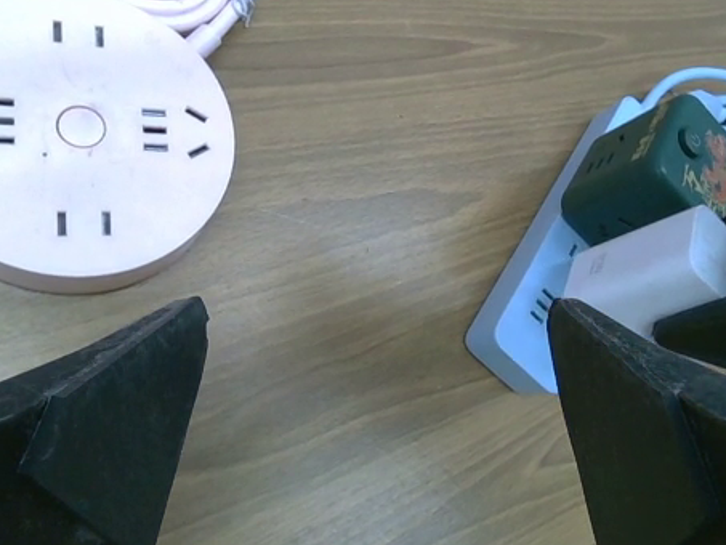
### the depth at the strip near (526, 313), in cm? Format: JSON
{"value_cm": 26.9}

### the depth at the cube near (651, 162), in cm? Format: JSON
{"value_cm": 24.2}

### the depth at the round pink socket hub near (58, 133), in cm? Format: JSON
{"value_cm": 20.3}

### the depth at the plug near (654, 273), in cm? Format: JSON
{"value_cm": 20.5}

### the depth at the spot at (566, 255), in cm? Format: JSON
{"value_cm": 28.6}

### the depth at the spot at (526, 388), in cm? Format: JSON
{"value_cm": 27.6}

